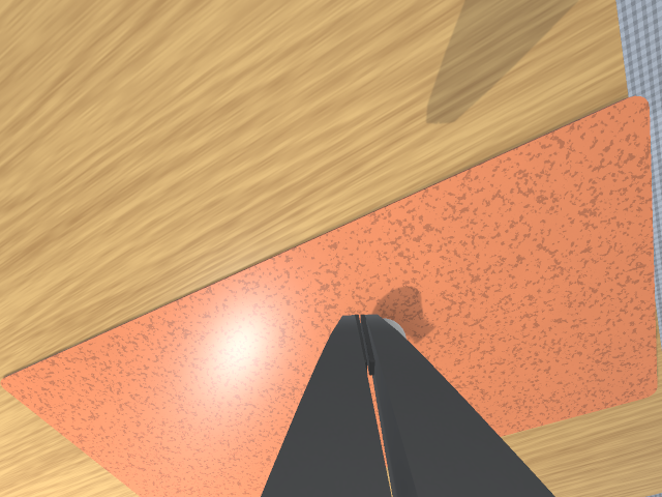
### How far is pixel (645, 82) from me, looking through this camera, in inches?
34.9 inches

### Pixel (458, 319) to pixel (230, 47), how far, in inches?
8.3 inches

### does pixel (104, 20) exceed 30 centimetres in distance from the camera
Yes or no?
no

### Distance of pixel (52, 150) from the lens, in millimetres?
147 millimetres

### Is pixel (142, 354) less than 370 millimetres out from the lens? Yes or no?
yes

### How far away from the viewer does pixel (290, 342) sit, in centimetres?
19.2 centimetres

